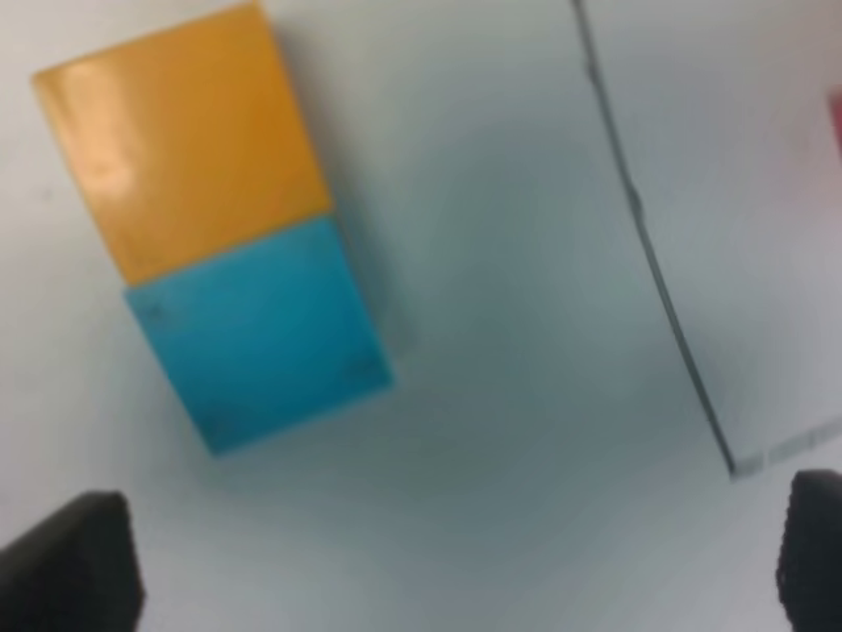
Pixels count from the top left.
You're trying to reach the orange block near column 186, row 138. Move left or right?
Left.

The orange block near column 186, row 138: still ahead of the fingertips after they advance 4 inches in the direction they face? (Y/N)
N.

